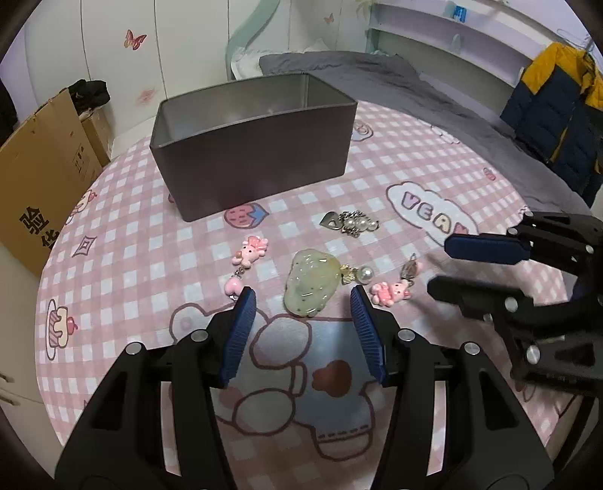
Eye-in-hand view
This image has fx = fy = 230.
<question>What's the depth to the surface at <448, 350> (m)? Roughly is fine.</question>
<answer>About 0.07 metres</answer>
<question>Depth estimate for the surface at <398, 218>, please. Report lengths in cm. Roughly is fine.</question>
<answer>About 17 centimetres</answer>
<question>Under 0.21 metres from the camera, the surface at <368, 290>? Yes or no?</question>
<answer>Yes</answer>
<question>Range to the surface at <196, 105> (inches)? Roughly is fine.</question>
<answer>About 7 inches</answer>
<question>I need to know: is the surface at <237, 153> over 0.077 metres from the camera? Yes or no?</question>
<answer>Yes</answer>
